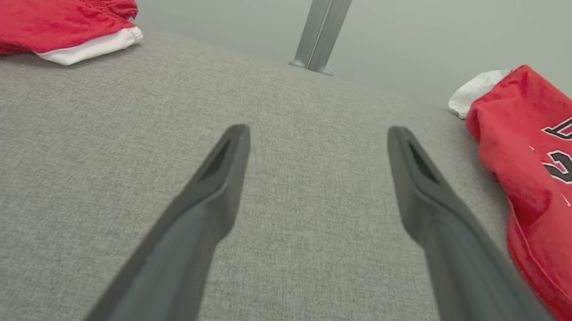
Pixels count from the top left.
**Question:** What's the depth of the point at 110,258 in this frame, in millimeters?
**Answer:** 188 mm

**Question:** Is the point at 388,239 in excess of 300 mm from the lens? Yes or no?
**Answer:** No

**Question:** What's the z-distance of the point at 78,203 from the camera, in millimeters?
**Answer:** 205 mm

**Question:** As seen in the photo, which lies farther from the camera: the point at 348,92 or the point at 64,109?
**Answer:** The point at 348,92

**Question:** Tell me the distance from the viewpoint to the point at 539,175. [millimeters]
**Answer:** 285 mm

